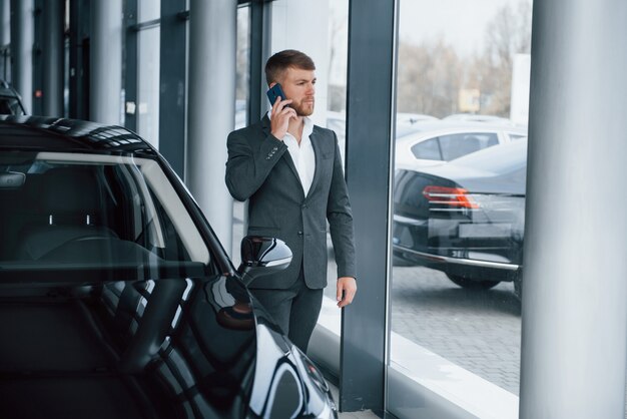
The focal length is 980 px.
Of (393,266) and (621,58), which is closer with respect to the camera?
(621,58)

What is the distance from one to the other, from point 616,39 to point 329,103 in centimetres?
348

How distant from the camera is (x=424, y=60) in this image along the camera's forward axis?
4.75 meters

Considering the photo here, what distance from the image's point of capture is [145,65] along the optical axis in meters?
11.4

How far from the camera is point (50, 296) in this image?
2830mm

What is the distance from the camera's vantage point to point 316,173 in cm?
360

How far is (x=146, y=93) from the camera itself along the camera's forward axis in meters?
11.4

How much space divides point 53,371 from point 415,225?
9.27 feet

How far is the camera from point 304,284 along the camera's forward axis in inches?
140

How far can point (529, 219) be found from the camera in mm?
3113

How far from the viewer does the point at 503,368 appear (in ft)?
13.7

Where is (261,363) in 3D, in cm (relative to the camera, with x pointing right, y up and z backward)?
(-13, -39, -249)

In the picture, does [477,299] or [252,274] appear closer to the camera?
[252,274]

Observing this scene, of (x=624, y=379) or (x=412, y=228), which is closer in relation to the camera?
(x=624, y=379)

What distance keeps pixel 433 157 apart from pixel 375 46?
65cm

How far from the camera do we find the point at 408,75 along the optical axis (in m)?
4.88

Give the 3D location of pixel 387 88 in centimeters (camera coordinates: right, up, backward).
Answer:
(37, 61, -491)

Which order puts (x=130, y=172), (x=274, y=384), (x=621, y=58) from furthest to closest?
1. (x=130, y=172)
2. (x=621, y=58)
3. (x=274, y=384)

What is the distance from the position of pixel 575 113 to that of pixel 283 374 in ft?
3.96

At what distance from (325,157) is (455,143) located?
1004 mm

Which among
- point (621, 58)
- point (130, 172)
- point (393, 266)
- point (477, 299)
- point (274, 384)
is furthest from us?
point (393, 266)

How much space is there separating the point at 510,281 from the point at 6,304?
211cm

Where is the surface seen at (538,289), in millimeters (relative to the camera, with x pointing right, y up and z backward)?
(708, -251, -3072)
